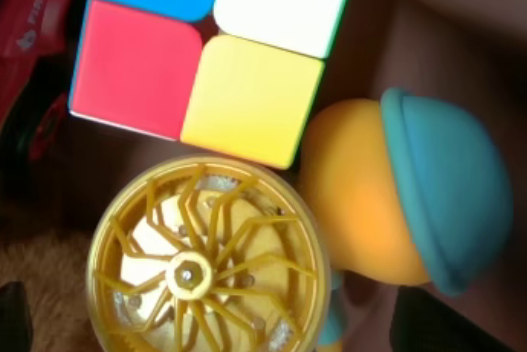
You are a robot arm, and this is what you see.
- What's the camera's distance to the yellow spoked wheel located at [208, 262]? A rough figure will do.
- 10 cm
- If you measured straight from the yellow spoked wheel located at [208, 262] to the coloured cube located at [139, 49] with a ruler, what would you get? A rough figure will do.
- 5 cm
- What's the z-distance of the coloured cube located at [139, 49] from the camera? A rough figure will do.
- 10 cm
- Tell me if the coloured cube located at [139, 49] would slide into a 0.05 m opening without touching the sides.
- yes
